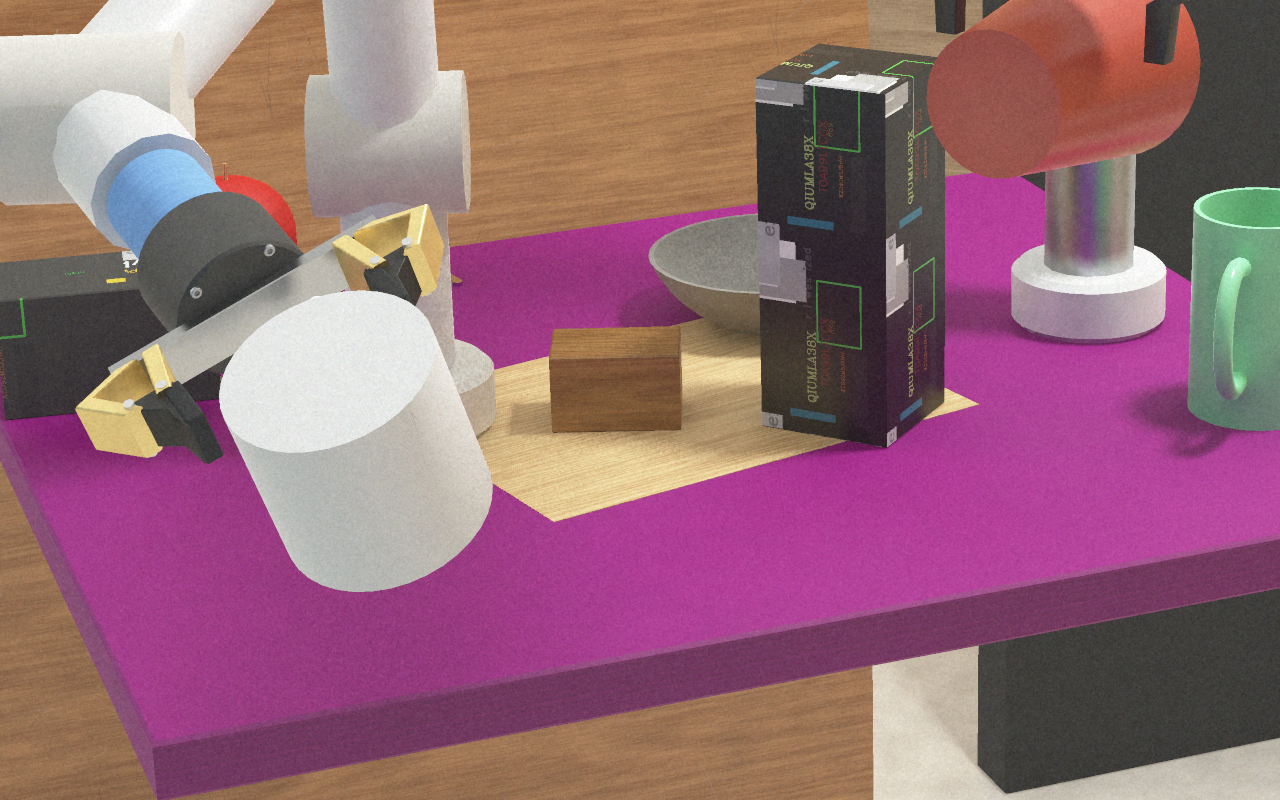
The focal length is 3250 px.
### How far does the cup at x=1058, y=87 lie from the point of view of this shot?
[1] 5.71 meters
[2] 1.32 meters
[3] 2.74 meters
[2] 1.32 meters

### What is the depth value of the box at x=850, y=244?
[1] 0.78 meters
[2] 0.36 meters
[3] 1.68 meters
[3] 1.68 meters

### Find the distance between the mug at x=357, y=440 and the camera.
[1] 2.12 meters
[2] 3.75 meters
[3] 0.67 meters
[4] 1.19 meters
[4] 1.19 meters

